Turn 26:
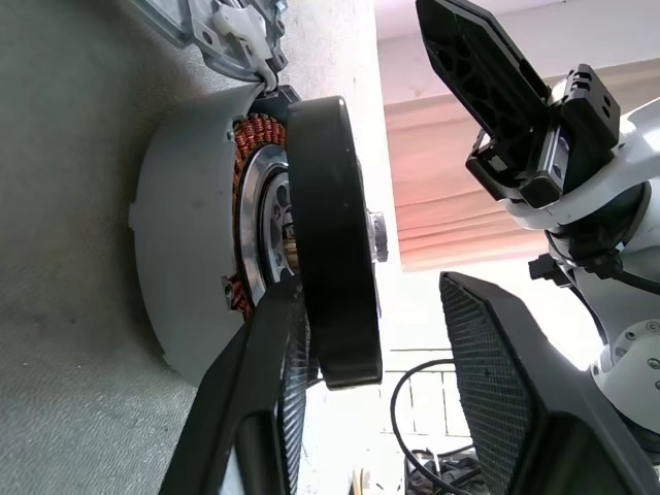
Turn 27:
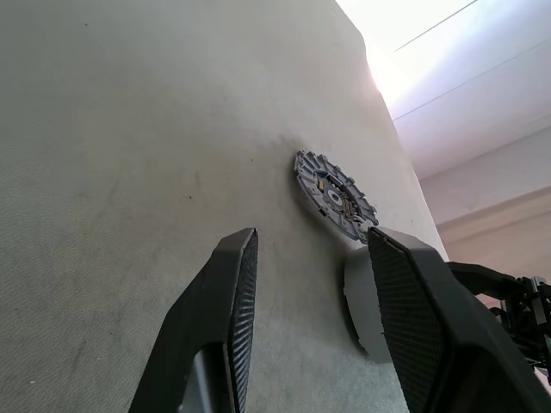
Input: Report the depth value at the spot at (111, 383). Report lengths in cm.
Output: From the lens, the spot at (111, 383) is about 10.9 centimetres away.
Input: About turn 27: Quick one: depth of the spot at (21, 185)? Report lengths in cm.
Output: From where the picture was taken, the spot at (21, 185) is about 11.1 centimetres away.
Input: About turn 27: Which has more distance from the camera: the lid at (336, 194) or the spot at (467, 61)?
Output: Measured from the camera, the farther of the spot at (467, 61) and the lid at (336, 194) is the spot at (467, 61).
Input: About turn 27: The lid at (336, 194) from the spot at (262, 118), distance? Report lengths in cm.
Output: A straight line from the lid at (336, 194) to the spot at (262, 118) would be 8.5 centimetres long.
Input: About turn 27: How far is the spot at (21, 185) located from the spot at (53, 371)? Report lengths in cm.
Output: The distance from the spot at (21, 185) to the spot at (53, 371) is 6.1 centimetres.
